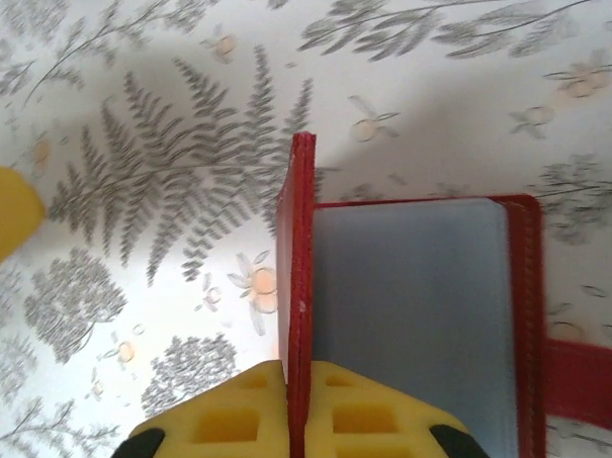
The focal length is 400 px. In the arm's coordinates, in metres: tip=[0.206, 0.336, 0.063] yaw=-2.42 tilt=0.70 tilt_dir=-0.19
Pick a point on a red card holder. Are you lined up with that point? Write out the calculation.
Red card holder: pixel (526, 292)
Where the gripper would land, going straight down: (348, 350)
Error right in the picture ≈ 0.051 m
Error up in the picture ≈ 0.019 m
Picture right, in the arm's axes = (cos(yaw), sin(yaw)) = (cos(-2.42), sin(-2.42)) = (-0.751, -0.661)
Picture up, in the arm's axes = (-sin(yaw), cos(yaw)) = (0.661, -0.751)
Move = error right · picture right + error up · picture up = 0.051 · (-0.751, -0.661) + 0.019 · (0.661, -0.751) = (-0.026, -0.048) m
Goal = tip + move = (0.206, 0.336) + (-0.026, -0.048) = (0.180, 0.288) m
Distance to move = √((-0.026)² + (-0.048)²) = 0.055 m
Lined up (within 0.02 m)? 0.055 ≥ 0.02, so no
